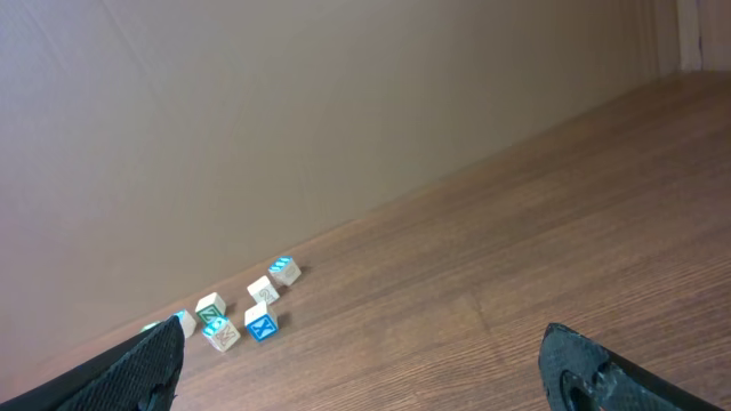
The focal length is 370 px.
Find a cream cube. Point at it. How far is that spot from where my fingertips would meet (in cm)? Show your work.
Where the fingertips would meet: at (361, 340), depth ≈ 9.5 cm
Cream cube: at (222, 335), depth ≈ 46.6 cm
Forward = object depth − fingertip depth = 46.6 − 9.5 = 37.1 cm
Right of the fingertips ≈ -17.7 cm
Down from the fingertips ≈ 13.1 cm
Distance = √(forward² + right² + down²) = √(37.1² + (-17.7)² + 13.1²) = 43.1 cm
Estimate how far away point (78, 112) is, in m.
0.547
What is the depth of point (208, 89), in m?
0.552
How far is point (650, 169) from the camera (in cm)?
40.9
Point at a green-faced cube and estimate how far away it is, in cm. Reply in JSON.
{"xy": [211, 306], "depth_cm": 53.9}
